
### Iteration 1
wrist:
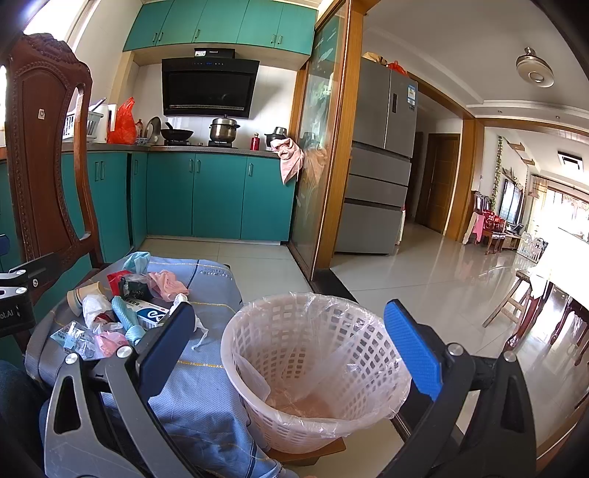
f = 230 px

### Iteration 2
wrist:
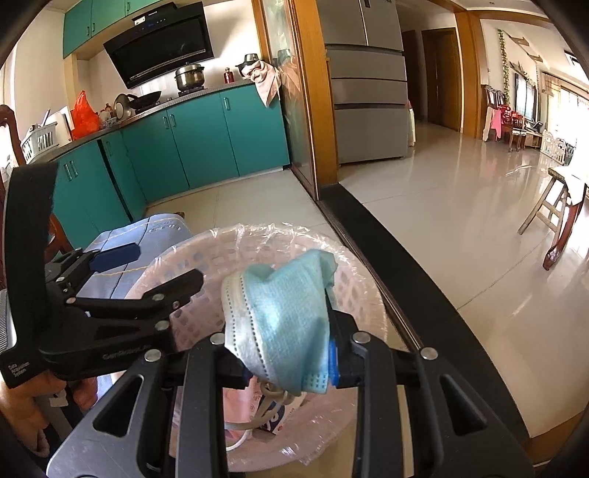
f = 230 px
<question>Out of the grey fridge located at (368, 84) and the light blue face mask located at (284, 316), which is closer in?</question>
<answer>light blue face mask</answer>
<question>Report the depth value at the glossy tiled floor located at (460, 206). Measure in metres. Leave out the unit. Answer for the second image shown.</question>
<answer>1.16</answer>
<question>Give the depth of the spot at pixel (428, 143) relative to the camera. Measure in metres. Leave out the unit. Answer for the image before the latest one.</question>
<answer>4.03</answer>
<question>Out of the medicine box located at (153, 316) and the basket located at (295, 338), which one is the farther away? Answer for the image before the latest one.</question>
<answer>basket</answer>
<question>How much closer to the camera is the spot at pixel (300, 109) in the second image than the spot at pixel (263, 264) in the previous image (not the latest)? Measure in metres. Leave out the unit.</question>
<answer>0.47</answer>
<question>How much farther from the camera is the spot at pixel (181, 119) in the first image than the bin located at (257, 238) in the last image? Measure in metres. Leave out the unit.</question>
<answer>1.55</answer>
